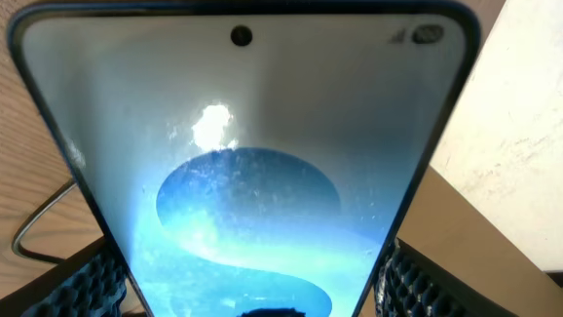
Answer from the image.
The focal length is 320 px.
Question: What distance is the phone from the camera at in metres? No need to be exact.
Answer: 0.06 m

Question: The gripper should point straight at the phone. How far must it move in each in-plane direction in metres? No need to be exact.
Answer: left by 0.00 m, up by 0.05 m

